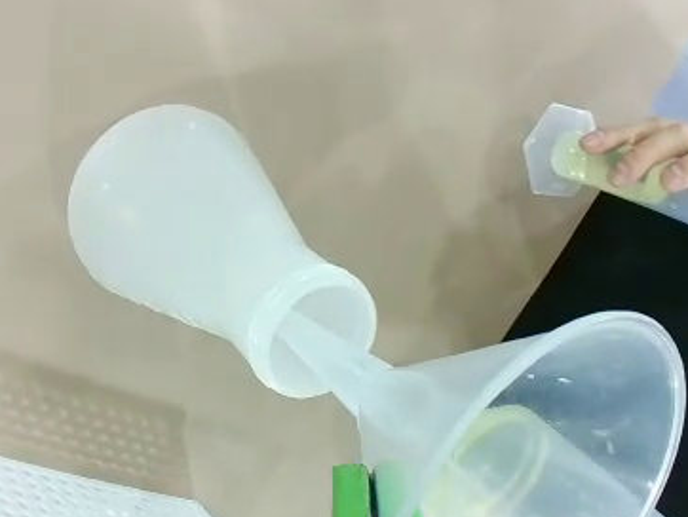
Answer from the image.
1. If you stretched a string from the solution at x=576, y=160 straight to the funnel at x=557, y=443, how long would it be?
About 11.6 inches.
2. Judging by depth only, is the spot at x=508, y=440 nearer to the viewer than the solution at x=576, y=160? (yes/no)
Yes.
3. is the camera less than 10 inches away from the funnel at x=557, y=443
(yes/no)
Yes.
